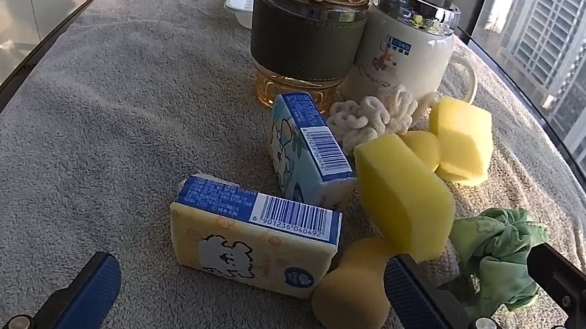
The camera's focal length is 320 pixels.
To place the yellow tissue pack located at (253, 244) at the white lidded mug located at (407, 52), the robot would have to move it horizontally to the right in the image.
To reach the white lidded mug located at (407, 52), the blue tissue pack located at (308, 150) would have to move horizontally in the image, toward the right.
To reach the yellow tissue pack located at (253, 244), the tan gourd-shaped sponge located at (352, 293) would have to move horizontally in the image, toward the left.
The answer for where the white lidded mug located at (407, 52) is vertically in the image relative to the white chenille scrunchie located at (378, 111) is up.
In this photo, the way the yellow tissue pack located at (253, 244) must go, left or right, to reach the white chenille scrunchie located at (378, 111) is right.
